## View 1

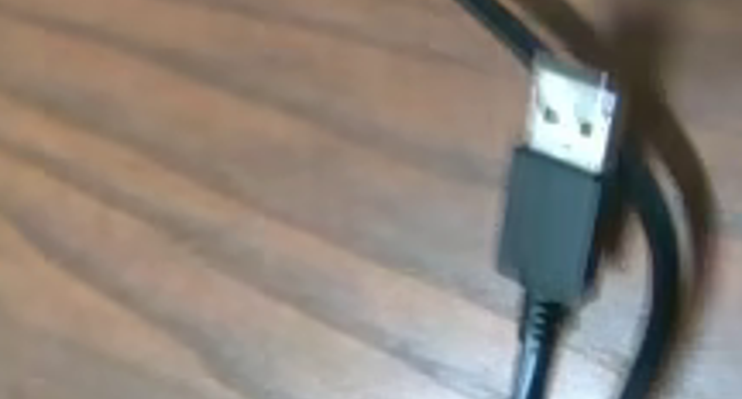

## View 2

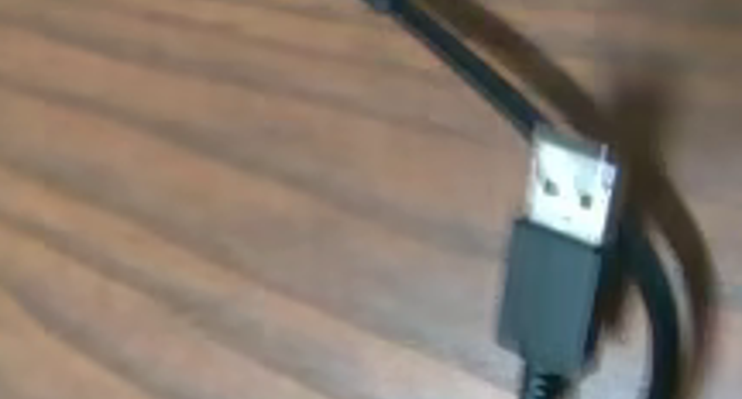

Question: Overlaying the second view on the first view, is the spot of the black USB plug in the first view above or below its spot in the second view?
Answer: above

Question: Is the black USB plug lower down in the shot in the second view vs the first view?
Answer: yes

